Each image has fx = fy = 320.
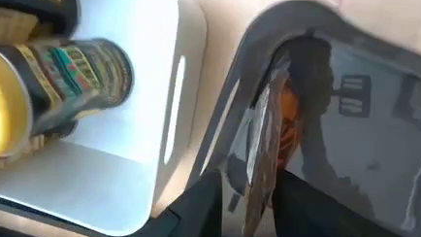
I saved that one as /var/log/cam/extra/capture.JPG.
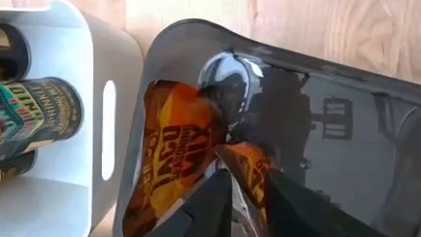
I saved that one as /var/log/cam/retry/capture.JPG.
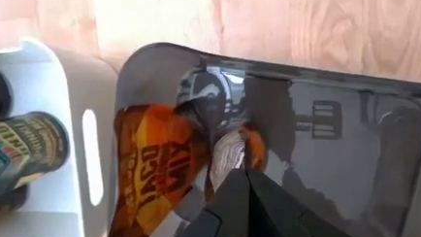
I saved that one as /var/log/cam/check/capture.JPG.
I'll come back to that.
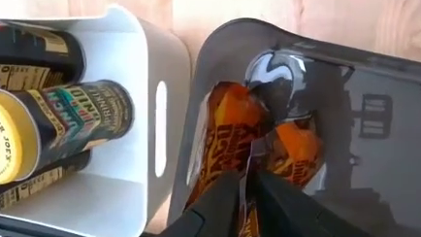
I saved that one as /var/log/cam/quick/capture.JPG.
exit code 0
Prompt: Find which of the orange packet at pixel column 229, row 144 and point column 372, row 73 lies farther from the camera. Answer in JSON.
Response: {"estimate": "point column 372, row 73"}

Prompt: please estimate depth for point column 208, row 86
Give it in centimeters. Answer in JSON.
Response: {"estimate_cm": 16}

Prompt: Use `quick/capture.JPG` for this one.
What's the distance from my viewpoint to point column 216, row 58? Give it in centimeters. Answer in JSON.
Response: {"estimate_cm": 16}

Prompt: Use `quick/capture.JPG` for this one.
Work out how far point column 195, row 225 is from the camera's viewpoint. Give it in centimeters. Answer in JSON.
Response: {"estimate_cm": 7}

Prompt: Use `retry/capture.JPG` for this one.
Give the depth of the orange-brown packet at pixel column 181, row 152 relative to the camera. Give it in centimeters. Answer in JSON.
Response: {"estimate_cm": 16}

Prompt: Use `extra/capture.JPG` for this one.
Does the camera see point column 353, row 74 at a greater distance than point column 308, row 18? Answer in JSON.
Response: {"estimate": true}

